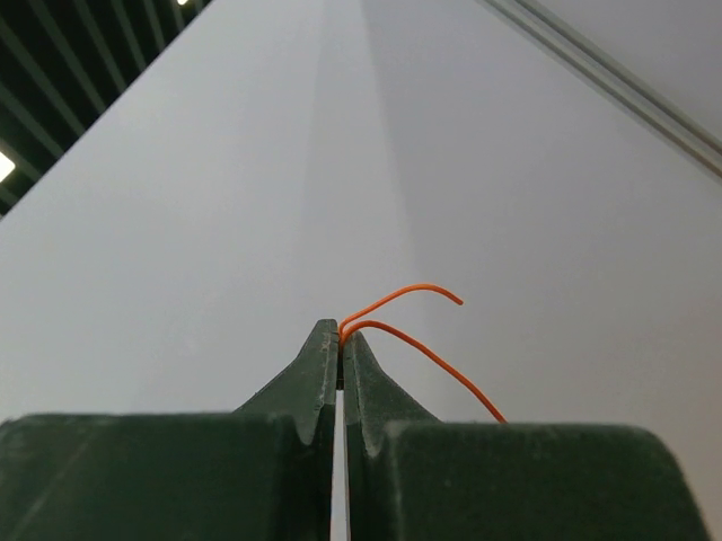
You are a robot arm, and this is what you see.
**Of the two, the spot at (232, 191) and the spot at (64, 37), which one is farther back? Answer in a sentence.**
The spot at (64, 37) is farther.

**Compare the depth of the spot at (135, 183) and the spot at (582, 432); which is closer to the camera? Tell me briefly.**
the spot at (582, 432)

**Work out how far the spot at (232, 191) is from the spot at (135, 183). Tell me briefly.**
About 10.9cm apart.

